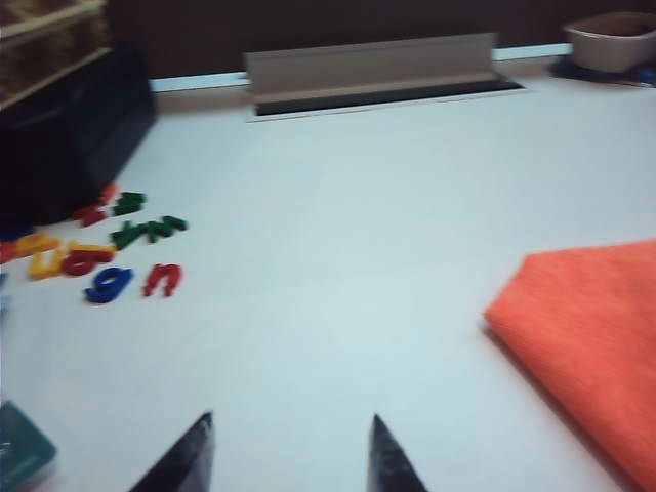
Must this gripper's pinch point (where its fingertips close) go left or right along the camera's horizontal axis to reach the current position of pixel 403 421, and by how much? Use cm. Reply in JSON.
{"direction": "right", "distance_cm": 4.3}

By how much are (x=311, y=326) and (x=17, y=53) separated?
0.34 meters

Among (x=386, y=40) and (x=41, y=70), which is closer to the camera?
(x=41, y=70)

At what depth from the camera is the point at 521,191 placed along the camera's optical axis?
41.6cm

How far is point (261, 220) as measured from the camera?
393 millimetres

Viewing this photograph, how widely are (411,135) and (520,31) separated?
34.9cm

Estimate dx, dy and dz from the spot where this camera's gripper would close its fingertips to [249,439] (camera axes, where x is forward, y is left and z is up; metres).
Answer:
(0.136, 0.034, -0.057)

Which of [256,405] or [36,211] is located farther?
[36,211]

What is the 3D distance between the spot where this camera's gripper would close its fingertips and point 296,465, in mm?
140

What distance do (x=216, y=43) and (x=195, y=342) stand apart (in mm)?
508

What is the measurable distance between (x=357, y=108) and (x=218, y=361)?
426 mm

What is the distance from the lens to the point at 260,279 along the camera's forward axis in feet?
1.08

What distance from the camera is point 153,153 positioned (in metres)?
0.51

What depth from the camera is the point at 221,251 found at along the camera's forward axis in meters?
0.36

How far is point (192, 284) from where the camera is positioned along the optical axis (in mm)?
328

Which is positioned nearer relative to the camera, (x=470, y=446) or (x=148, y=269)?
(x=470, y=446)

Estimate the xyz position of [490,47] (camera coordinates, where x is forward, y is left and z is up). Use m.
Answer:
(0.683, -0.224, 0.291)

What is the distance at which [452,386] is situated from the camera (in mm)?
251

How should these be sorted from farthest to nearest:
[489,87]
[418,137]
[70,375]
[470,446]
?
[489,87] → [418,137] → [70,375] → [470,446]

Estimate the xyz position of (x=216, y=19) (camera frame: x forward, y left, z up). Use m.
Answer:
(0.634, 0.162, 0.308)

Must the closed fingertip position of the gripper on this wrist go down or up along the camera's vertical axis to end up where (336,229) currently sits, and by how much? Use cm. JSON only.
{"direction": "up", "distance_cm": 5.3}

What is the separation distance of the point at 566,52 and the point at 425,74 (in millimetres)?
253

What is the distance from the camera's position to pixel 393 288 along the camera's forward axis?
31.7 centimetres

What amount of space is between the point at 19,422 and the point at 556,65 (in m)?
0.77

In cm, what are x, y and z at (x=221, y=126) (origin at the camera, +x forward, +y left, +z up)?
(56.7, 14.0, 14.7)

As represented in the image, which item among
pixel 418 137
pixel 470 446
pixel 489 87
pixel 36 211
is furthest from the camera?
pixel 489 87

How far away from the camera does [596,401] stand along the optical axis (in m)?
0.22
